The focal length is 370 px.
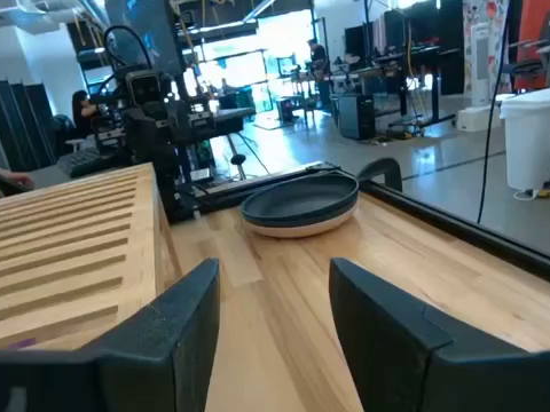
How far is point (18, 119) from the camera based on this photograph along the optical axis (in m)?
4.278

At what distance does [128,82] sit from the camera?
56.0cm

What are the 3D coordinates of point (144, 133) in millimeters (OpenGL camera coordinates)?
(-194, 108, -539)

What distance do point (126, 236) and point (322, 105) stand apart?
5473mm

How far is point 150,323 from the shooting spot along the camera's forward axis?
0.065 m

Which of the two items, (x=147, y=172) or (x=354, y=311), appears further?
(x=147, y=172)

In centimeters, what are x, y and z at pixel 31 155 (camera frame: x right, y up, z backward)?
(-303.8, 63.8, -437.7)

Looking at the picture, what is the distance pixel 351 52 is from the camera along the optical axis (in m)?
4.899

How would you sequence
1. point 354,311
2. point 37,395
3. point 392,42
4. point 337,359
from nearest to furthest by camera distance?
point 37,395 < point 354,311 < point 337,359 < point 392,42

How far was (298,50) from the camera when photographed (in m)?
5.183

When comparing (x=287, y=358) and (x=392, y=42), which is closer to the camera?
(x=287, y=358)

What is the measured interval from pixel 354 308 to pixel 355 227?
50.1cm

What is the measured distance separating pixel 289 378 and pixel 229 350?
0.071 metres

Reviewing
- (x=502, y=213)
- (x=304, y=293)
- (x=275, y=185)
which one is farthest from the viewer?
(x=502, y=213)

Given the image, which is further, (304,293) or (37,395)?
(304,293)

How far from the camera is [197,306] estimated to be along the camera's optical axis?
0.073 meters

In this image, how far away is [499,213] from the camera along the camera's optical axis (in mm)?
2471

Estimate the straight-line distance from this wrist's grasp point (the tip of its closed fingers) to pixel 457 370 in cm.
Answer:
6.0

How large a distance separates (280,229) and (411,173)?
3157mm

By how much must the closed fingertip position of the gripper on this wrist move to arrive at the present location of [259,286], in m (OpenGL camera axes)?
(-0.022, -0.081, -0.351)

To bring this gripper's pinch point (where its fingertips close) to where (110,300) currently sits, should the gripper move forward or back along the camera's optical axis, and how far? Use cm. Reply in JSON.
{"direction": "forward", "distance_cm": 4.4}

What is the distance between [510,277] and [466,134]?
4520 mm

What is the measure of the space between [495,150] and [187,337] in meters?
4.199

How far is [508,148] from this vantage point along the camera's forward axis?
2722 mm

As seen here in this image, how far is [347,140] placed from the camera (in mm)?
4910

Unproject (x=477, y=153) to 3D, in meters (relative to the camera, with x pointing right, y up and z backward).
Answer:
(1.898, 0.493, -3.660)

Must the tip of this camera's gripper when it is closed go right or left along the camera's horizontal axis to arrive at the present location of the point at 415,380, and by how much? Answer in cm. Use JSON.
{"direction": "right", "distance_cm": 2.3}
